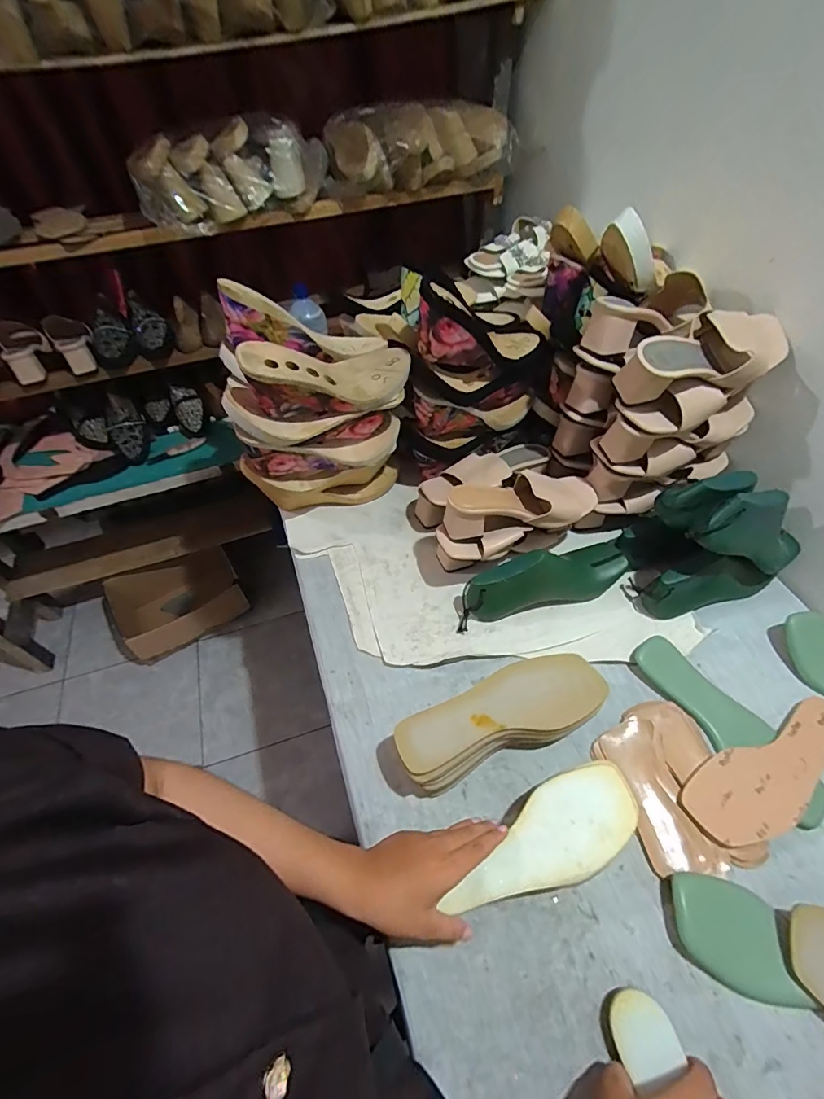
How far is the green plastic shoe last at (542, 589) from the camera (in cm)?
67.0
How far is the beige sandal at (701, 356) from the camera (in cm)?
58.6
